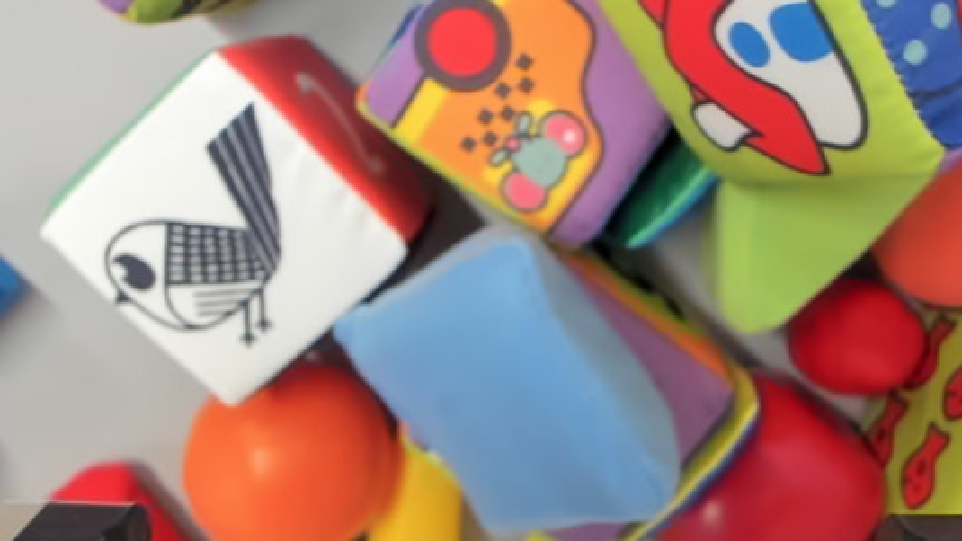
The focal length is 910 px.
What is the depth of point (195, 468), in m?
0.311
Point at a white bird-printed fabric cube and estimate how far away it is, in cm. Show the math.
Position in the image: (250, 209)
Opposite edges: (150, 110), (340, 313)
Span in the image = √((340 − 150)² + (313 − 110)²) = 278 px
True span ≈ 7.8 cm
Distance = focal length × true span ÷ span in the image = 910 × 7.8 ÷ 278 = 25.5 cm
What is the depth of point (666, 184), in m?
0.272
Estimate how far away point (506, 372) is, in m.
0.212
